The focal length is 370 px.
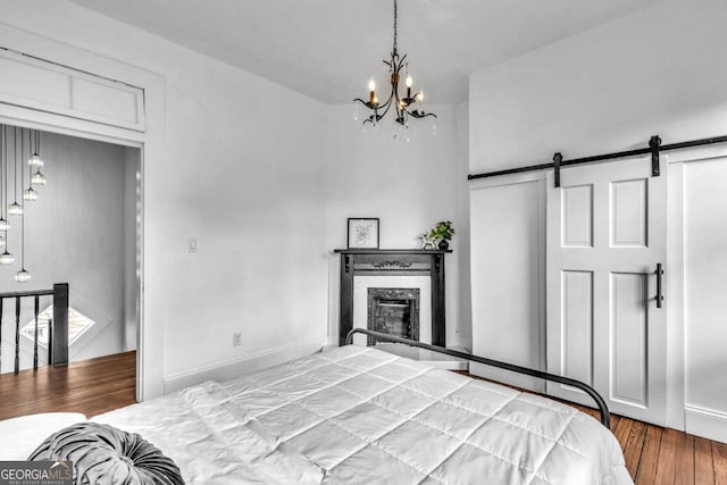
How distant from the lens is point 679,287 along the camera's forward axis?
93.0 inches

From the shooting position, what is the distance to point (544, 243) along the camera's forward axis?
2.96 metres

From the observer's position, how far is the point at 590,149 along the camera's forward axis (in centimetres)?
273

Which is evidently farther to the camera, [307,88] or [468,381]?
[307,88]

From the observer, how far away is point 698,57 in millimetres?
2312

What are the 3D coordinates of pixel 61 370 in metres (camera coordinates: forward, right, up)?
(3.64, -2.98, -1.27)

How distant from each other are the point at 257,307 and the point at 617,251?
3.01 metres

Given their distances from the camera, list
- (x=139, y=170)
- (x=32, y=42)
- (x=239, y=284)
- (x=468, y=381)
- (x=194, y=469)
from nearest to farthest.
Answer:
1. (x=194, y=469)
2. (x=468, y=381)
3. (x=32, y=42)
4. (x=139, y=170)
5. (x=239, y=284)

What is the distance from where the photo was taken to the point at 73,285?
179 inches

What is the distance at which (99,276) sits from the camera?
4.73 m

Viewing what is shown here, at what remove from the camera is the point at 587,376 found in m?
2.68

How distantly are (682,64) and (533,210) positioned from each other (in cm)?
128

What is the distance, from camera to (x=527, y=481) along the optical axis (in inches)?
40.5

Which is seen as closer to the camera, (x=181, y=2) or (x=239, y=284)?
(x=181, y=2)

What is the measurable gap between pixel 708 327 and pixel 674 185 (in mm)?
908

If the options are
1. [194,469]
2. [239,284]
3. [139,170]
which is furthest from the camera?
[239,284]

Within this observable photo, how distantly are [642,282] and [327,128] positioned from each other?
130 inches

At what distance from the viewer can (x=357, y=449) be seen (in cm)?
117

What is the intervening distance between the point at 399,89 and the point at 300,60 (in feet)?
3.25

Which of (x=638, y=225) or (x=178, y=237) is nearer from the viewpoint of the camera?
(x=638, y=225)

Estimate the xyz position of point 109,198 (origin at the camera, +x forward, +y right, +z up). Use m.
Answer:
(4.79, -3.30, 0.58)

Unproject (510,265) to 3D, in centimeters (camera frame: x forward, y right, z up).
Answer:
(316, 126, -19)

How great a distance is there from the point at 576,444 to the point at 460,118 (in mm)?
3459
